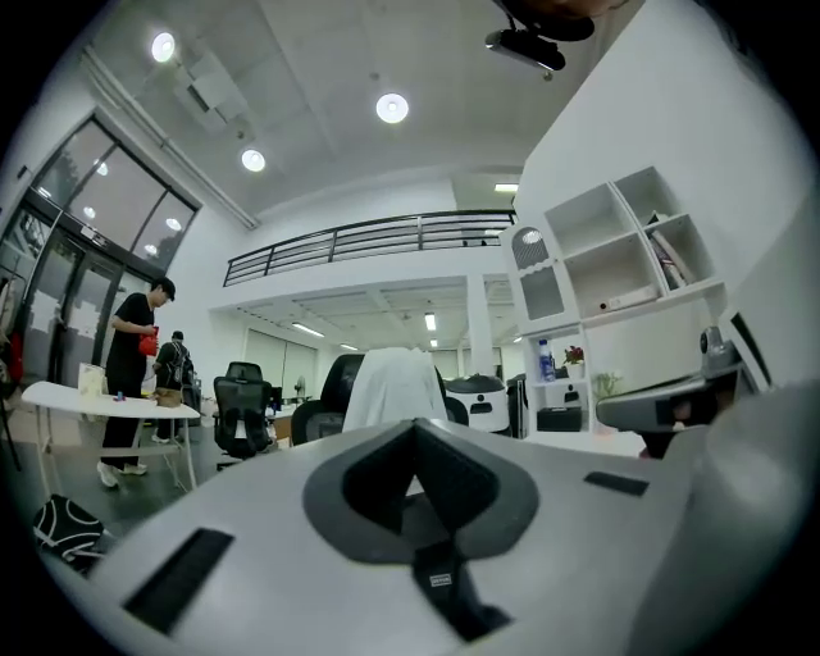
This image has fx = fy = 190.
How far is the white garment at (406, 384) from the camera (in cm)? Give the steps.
True span ~ 24.4 cm
Edges: (351, 391), (439, 381)
Span in the image = sqrt((439 - 351)**2 + (391 - 381)**2) = 89 px
Depth = focal length * true span / span in the image = 190 * 24.4 / 89 = 52.1 cm
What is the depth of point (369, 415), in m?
0.45
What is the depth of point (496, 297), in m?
3.66
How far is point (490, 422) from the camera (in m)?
1.27
